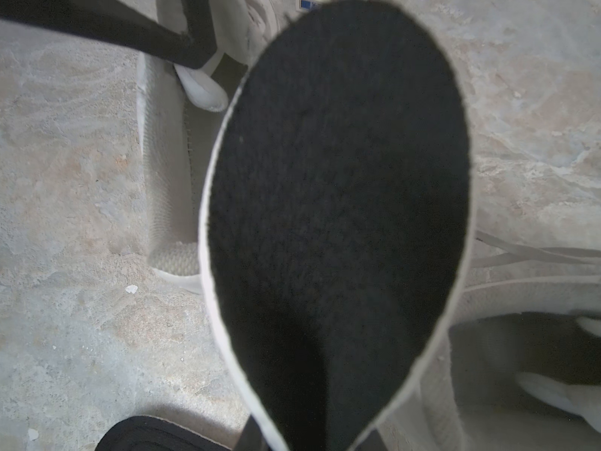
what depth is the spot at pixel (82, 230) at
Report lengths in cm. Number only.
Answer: 22.5
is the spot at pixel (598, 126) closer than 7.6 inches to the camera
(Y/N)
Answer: N
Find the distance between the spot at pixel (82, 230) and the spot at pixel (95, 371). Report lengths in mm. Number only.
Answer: 109
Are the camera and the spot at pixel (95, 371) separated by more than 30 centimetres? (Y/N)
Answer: N
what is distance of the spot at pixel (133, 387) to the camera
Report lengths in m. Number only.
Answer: 0.190
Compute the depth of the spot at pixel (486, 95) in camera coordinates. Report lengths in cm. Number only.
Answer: 26.6
